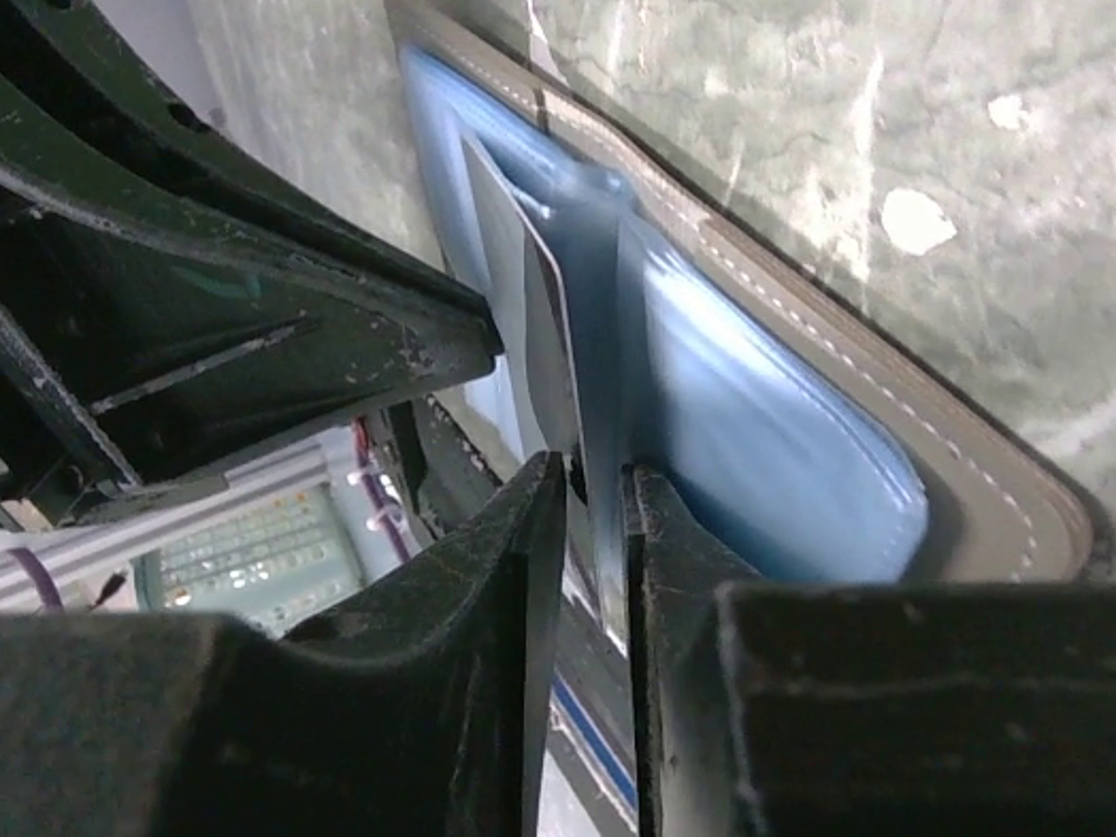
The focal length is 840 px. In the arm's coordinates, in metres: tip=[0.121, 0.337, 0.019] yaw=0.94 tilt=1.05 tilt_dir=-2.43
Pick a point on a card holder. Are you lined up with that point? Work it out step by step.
Card holder: at (1006, 522)
Going straight down, the gripper lands at: (609, 463)
Error right in the picture: about 0.064 m
Error up in the picture: about 0.044 m, after correcting for the viewing angle (in raw pixels, the point is below the landing spot)
Picture right, in the arm's axes = (cos(yaw), sin(yaw)) = (cos(0.94), sin(0.94)) = (0.590, 0.808)
Picture up, in the arm's axes = (-sin(yaw), cos(yaw)) = (-0.808, 0.590)
Move = error right * picture right + error up * picture up = 0.064 * (0.590, 0.808) + 0.044 * (-0.808, 0.590) = (0.002, 0.078) m
New position = tip + move = (0.121, 0.337) + (0.002, 0.078) = (0.123, 0.415) m
Length of the move = sqrt(0.002^2 + 0.078^2) = 0.078 m
Lined up (within 0.02 m)? 0.078 >= 0.02, so no
